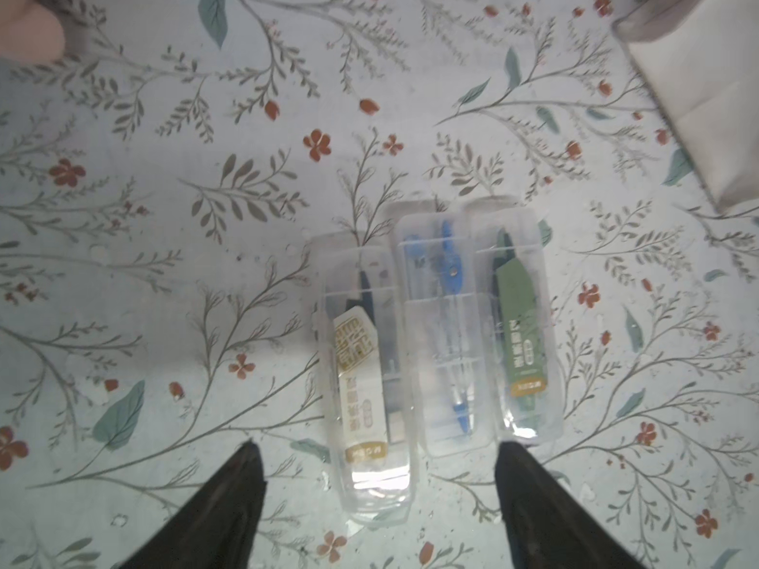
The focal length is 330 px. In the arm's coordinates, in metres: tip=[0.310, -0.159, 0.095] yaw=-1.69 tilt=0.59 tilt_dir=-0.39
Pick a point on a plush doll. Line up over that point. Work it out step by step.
Plush doll: at (16, 28)
Spot straight below the gripper: (365, 396)
Error right in the picture ~ -0.159 m
Error up in the picture ~ 0.159 m
Picture right, in the arm's axes = (cos(yaw), sin(yaw)) = (cos(-1.69), sin(-1.69)) = (-0.119, -0.993)
Picture up, in the arm's axes = (-sin(yaw), cos(yaw)) = (0.993, -0.119)
Move = error right * picture right + error up * picture up = -0.159 * (-0.119, -0.993) + 0.159 * (0.993, -0.119) = (0.177, 0.139) m
New position = tip + move = (0.310, -0.159) + (0.177, 0.139) = (0.487, -0.020) m
Distance to move = sqrt(0.177**2 + 0.139**2) = 0.225 m
Lined up already (within 0.02 m)? 0.225 >= 0.02, so no
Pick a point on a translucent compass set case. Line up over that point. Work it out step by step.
Translucent compass set case: at (438, 374)
Spot straight below the gripper: (365, 396)
Error right in the picture ~ 0.041 m
Error up in the picture ~ 0.008 m
Picture right, in the arm's axes = (cos(yaw), sin(yaw)) = (cos(-1.69), sin(-1.69)) = (-0.119, -0.993)
Picture up, in the arm's axes = (-sin(yaw), cos(yaw)) = (0.993, -0.119)
Move = error right * picture right + error up * picture up = 0.041 * (-0.119, -0.993) + 0.008 * (0.993, -0.119) = (0.003, -0.042) m
New position = tip + move = (0.310, -0.159) + (0.003, -0.042) = (0.313, -0.201) m
Distance to move = sqrt(0.003**2 + (-0.042)**2) = 0.042 m
Lined up already (within 0.02 m)? 0.042 >= 0.02, so no
